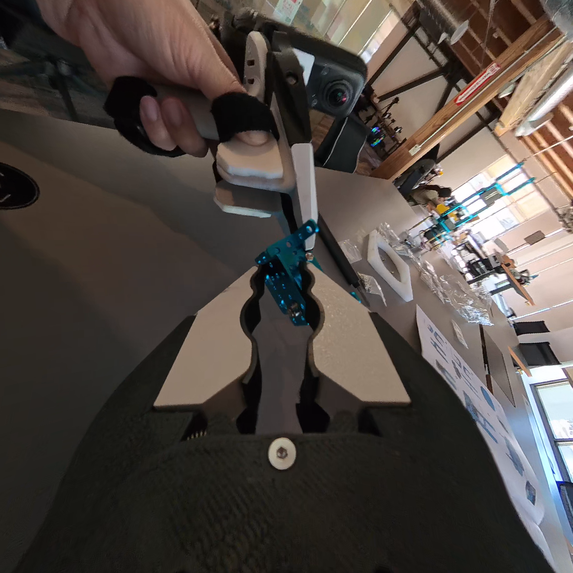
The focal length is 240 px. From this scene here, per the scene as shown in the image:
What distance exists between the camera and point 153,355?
78mm

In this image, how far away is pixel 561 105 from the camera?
432.0cm

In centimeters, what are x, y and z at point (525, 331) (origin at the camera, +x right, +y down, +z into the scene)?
(457.1, 85.3, 459.5)

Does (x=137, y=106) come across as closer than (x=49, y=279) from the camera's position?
No

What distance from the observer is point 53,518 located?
45 mm

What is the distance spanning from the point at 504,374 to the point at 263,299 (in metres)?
0.770

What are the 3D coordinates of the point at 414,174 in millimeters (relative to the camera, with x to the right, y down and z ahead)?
(1566, -1369, 2938)

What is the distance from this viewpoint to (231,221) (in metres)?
0.248

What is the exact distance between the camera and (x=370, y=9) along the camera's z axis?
9.534 feet

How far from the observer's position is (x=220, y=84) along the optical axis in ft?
0.452

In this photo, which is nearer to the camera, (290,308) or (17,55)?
(290,308)

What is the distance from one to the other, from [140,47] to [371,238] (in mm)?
430

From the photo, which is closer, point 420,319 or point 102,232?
point 102,232

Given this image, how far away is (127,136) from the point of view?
0.164 metres

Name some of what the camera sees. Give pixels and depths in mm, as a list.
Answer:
- blue perforated bracket (286, 279): 143 mm
- black rod (340, 257): 339 mm
- counter (93, 279): 144 mm

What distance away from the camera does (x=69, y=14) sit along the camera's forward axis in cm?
12.9

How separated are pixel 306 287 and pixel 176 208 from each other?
154 millimetres

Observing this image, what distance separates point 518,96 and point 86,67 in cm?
674.2
